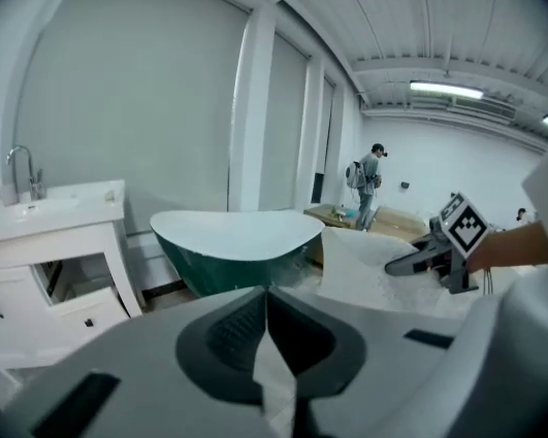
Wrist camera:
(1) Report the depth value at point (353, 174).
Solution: 2.4 meters.
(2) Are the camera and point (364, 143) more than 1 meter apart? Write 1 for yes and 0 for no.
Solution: 1
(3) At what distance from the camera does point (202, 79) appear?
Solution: 0.8 meters.
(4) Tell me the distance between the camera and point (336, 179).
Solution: 2.5 meters.
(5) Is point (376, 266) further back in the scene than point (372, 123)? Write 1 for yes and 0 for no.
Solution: 0
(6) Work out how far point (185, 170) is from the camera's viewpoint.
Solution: 1.0 meters.
